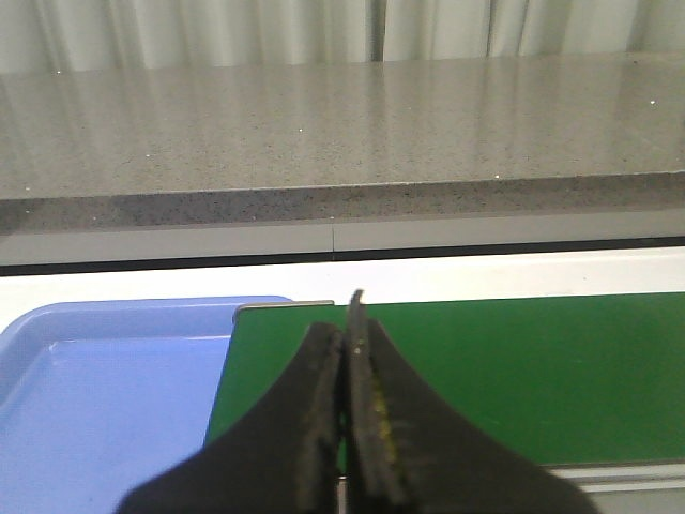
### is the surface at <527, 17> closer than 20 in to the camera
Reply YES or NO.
NO

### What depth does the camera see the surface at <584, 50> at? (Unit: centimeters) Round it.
about 109 cm

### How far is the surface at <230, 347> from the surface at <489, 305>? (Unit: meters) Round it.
about 0.20 m

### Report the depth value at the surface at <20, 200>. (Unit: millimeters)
about 555 mm

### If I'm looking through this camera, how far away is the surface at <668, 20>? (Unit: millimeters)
about 1065 mm

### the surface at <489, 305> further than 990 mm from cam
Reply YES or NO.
NO

